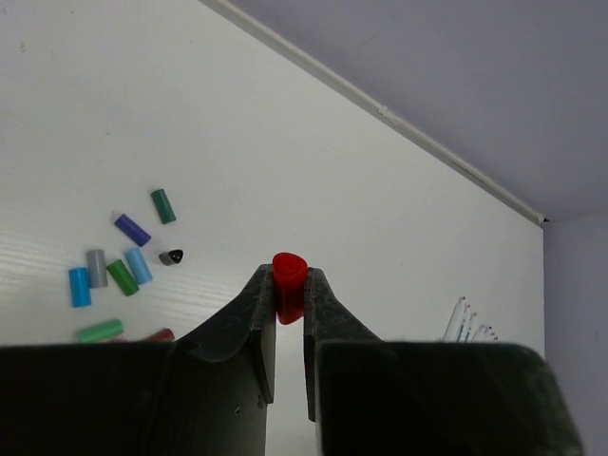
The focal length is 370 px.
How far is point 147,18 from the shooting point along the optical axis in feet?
1.145

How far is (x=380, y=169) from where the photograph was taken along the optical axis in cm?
51.6

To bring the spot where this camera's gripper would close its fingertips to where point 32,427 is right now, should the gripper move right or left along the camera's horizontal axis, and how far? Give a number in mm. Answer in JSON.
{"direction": "left", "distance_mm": 16}

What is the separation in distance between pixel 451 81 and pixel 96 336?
485 mm

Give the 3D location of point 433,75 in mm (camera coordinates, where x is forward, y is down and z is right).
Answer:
(473, -202, 163)

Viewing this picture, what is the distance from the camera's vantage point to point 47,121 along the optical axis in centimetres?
29.0

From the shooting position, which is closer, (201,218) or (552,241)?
(201,218)

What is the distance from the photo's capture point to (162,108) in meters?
0.346

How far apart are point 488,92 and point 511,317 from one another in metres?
0.414

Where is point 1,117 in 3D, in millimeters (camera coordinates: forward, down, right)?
(273, -86, -226)

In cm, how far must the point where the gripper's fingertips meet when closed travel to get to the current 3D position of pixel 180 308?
21.8

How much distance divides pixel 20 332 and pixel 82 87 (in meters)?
0.198

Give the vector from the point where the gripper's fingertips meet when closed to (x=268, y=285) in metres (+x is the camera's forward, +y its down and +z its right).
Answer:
(-0.029, 0.001, -0.007)

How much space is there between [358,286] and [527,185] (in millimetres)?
463

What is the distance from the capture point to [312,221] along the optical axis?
433 mm

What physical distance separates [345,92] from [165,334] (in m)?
0.375

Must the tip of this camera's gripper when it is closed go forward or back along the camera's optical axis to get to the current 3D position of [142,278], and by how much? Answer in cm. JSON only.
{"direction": "forward", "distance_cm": 16.0}

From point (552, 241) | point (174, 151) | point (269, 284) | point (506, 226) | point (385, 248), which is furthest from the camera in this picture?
point (552, 241)

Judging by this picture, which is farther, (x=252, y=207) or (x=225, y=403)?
(x=252, y=207)

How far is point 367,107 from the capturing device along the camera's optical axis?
1.729 feet

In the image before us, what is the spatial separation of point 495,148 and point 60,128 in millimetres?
599

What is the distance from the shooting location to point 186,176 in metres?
0.351

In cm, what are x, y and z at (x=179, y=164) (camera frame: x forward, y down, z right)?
(34.8, -6.4, -12.0)

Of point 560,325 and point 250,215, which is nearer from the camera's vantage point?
point 250,215

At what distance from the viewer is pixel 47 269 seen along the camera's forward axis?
27.7cm

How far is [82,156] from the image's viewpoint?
0.301 meters

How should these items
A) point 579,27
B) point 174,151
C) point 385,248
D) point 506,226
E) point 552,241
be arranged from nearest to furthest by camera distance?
point 174,151 → point 579,27 → point 385,248 → point 506,226 → point 552,241
